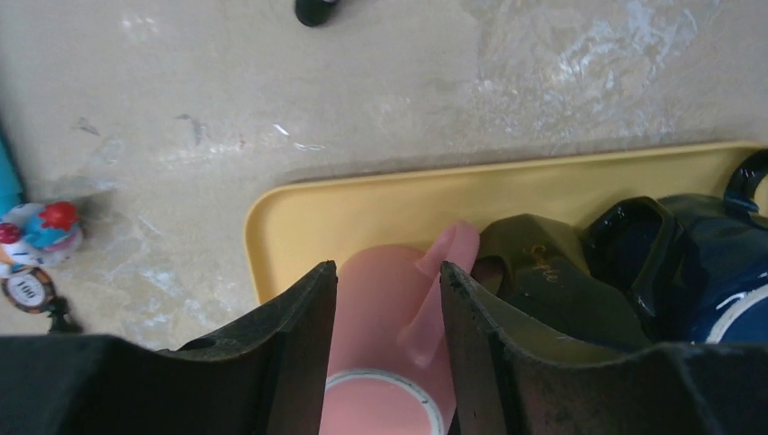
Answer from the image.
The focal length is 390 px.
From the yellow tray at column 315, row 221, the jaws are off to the right as seen in the photo.
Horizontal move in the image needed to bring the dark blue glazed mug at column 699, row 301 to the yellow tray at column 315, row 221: left.
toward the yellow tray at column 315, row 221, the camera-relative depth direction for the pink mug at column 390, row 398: farther
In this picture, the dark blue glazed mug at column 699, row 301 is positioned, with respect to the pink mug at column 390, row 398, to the right.
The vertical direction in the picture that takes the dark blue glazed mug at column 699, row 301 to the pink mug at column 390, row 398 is down.
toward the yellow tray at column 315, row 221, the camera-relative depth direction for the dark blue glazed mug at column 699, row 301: farther
